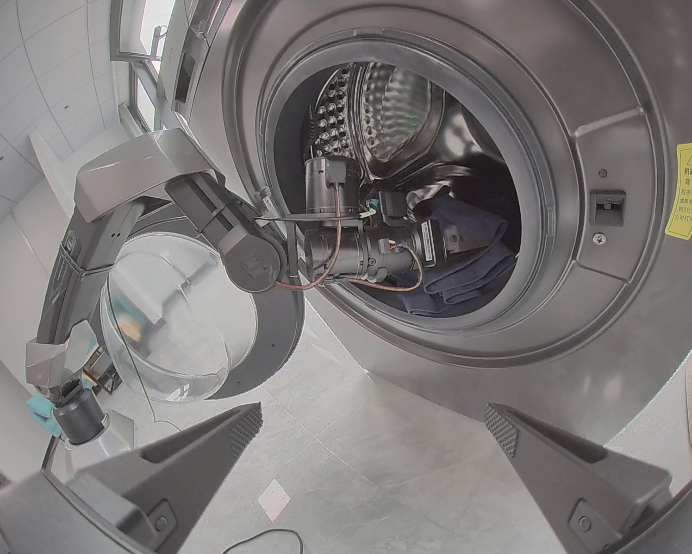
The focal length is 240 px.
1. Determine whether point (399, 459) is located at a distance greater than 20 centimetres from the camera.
yes
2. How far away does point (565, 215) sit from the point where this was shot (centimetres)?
11.1
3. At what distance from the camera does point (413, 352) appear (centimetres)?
38.0
